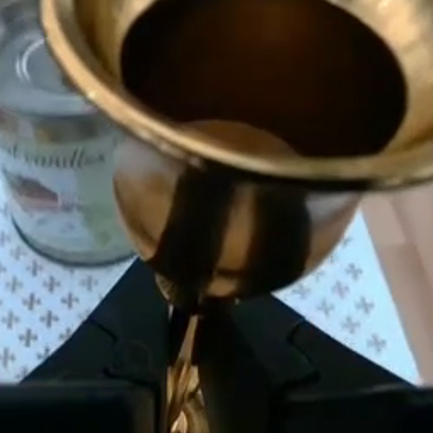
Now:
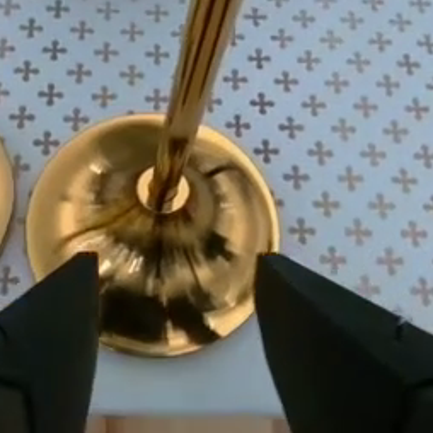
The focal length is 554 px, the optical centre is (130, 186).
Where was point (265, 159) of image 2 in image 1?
hidden
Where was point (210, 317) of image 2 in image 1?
out of view
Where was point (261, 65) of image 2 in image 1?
hidden
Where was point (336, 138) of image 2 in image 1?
hidden
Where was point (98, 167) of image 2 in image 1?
hidden
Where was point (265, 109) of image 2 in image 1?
hidden
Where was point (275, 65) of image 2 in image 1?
hidden
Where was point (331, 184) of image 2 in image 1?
hidden
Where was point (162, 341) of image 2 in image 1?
out of view
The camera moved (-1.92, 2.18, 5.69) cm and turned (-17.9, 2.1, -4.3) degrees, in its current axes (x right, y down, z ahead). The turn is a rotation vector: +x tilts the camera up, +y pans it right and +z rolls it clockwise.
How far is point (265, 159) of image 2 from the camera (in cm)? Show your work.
Match in image 1: hidden, so can't triangulate
Estimated depth ~ 16.0 cm
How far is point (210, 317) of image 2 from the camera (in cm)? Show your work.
Match in image 1: out of view, so can't triangulate
Estimated depth ~ 13.6 cm
